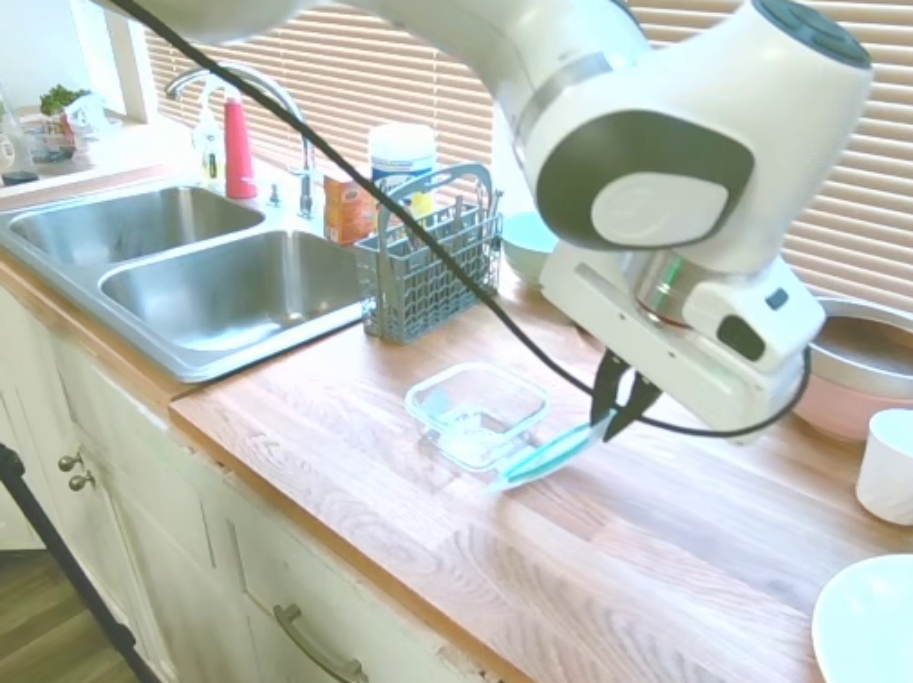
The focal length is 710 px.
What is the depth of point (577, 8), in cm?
39.3
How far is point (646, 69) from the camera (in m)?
0.34
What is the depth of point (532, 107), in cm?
37.1
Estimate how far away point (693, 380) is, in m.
0.49
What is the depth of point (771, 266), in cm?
42.5
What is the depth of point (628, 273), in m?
0.46
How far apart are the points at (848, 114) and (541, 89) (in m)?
0.15
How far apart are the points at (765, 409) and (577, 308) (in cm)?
15.4
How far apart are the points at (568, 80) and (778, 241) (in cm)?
15.8
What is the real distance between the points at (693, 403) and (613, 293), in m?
0.10
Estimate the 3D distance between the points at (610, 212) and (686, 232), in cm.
4.4
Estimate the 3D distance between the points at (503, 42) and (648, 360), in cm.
23.7
